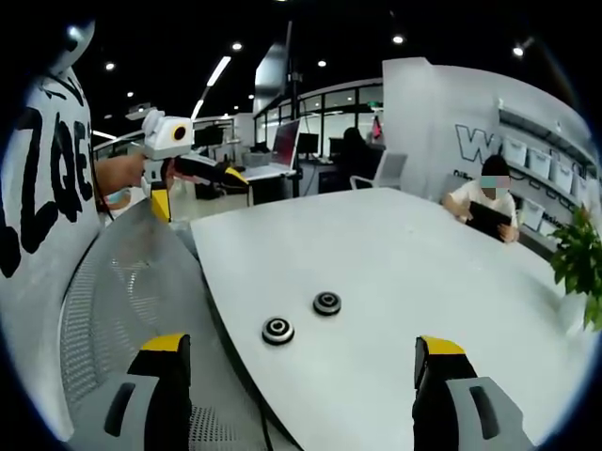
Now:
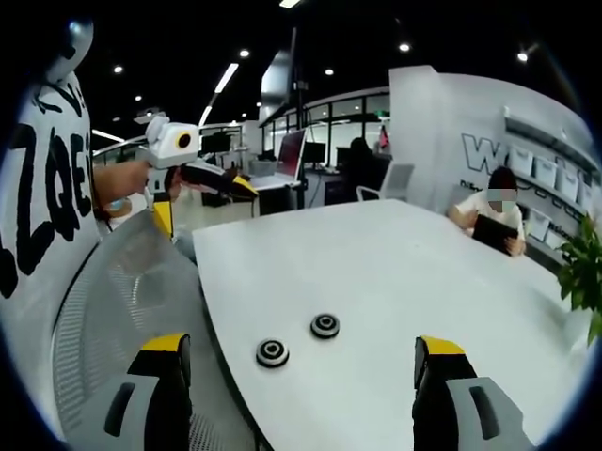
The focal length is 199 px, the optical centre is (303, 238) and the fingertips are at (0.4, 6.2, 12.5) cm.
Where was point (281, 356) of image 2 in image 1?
[286, 333]
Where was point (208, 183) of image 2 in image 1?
[201, 175]
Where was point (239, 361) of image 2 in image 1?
[245, 340]
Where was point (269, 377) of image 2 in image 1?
[275, 354]
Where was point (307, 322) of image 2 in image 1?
[309, 300]
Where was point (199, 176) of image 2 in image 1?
[193, 168]
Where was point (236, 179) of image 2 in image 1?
[228, 170]
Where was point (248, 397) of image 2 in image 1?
[255, 376]
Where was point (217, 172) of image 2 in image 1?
[210, 163]
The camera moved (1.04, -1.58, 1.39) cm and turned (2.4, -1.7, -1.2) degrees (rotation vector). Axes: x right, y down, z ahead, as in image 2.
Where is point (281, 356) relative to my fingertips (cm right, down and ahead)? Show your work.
In image 1: (286, 333)
Lens distortion: too large to triangulate
Depth by eye ≈ 21.8 cm
Right of the camera ≈ -2.7 cm
Down from the camera ≈ 14.9 cm
Offset = (right, down, depth) - fingertips = (-2.7, 14.9, 21.8) - (0.4, 6.2, 12.5) = (-3.1, 8.7, 9.3) cm
Between the fingers? no
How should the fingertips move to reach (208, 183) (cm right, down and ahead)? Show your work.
In image 1: (201, 175)
Lens distortion: too large to triangulate
Depth by eye ≈ 27.6 cm
Right of the camera ≈ -14.7 cm
Down from the camera ≈ -8.6 cm
Offset = (right, down, depth) - fingertips = (-14.7, -8.6, 27.6) - (0.4, 6.2, 12.5) = (-15.1, -14.8, 15.1) cm
Between the fingers? no
